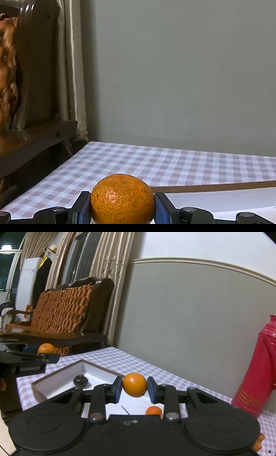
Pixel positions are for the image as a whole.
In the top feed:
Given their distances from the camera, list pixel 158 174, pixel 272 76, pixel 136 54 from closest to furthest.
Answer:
pixel 158 174, pixel 272 76, pixel 136 54

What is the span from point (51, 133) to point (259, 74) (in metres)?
0.505

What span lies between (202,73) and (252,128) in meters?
0.183

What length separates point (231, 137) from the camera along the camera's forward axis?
624 mm

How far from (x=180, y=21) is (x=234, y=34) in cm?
13.6

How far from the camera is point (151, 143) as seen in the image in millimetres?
697

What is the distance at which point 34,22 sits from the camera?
0.564 m

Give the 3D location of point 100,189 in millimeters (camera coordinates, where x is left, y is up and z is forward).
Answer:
(20, -42, 136)

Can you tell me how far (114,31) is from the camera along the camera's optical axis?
2.205 ft

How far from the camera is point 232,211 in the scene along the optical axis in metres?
0.348

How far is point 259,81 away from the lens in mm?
580

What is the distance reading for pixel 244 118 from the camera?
1.992 feet

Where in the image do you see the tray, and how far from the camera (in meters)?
(242, 197), 0.346 meters

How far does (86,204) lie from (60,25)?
619mm

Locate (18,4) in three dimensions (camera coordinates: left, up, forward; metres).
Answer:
(0.312, 0.294, 0.603)

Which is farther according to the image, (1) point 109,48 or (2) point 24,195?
(1) point 109,48

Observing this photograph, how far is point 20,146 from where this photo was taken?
18.11 inches

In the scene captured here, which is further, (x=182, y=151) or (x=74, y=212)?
(x=182, y=151)
